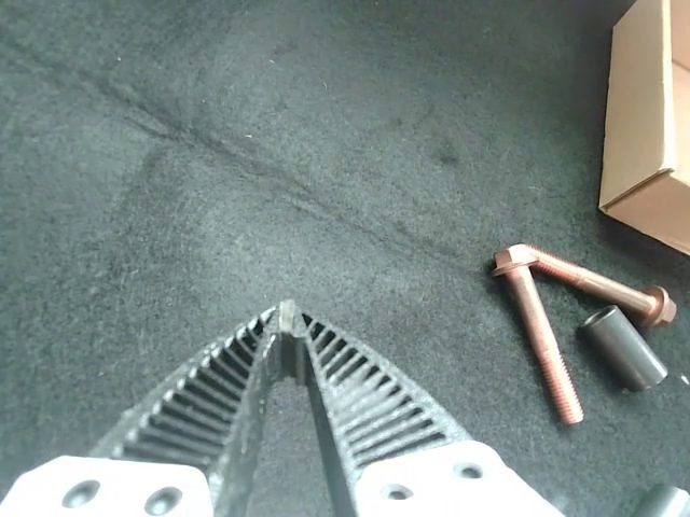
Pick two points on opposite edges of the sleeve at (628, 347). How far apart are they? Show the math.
Real size ≈ 1.7 cm
Edge pixels: (607, 364), (641, 337)
Apparent size = sqrt((641 - 607)^2 + (364 - 337)^2) = 43 px
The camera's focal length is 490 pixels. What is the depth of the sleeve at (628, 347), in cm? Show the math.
Depth = focal length * real size / apparent size = 490 * 1.7 / 43 = 19.4 cm
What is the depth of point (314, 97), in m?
0.217
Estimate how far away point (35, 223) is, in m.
0.161
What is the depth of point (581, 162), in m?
0.255
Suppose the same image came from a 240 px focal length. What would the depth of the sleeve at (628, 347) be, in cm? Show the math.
Depth = focal length * real size / apparent size = 240 * 1.7 / 43 = 9.5 cm
